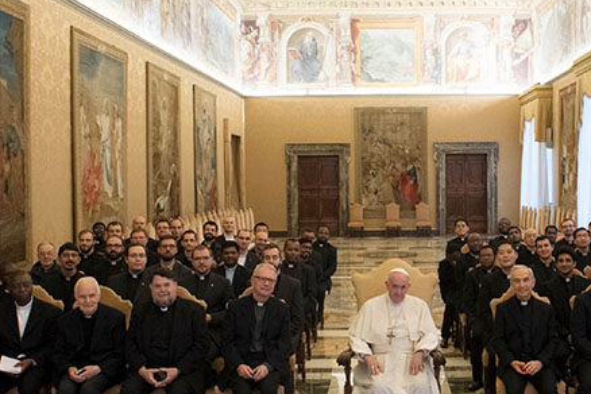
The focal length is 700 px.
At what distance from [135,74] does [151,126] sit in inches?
48.4

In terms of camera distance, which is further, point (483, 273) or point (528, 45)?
point (528, 45)

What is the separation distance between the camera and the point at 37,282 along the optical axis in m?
7.80

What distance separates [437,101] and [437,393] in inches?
783

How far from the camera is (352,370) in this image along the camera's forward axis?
5.73 metres

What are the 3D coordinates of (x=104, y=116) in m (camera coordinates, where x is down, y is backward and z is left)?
(-1.41, -12.96, 3.29)

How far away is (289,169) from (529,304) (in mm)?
19676

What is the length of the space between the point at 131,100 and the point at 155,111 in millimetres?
1282

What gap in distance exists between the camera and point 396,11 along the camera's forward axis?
78.7 ft

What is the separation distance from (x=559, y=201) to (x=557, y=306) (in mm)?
13188

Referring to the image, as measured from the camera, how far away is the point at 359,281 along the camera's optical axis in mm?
7307

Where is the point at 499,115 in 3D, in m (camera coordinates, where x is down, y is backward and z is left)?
(-2.88, -23.89, -7.24)

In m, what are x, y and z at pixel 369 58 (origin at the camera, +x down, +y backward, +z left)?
(-4.82, -24.34, -2.64)

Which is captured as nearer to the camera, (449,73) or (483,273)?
(483,273)

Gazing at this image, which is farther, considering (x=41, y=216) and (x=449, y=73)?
(x=449, y=73)

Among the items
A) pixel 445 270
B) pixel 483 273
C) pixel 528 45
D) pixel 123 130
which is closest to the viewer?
pixel 483 273

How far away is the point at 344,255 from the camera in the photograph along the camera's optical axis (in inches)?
781

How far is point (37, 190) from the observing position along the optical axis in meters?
10.5

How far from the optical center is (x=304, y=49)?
81.1 ft

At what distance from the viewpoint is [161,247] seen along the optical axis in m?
7.78

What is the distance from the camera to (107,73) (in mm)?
13068

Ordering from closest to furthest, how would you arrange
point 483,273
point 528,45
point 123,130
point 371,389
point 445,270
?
point 371,389 < point 483,273 < point 445,270 < point 123,130 < point 528,45

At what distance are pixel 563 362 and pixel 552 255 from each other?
2.35 meters
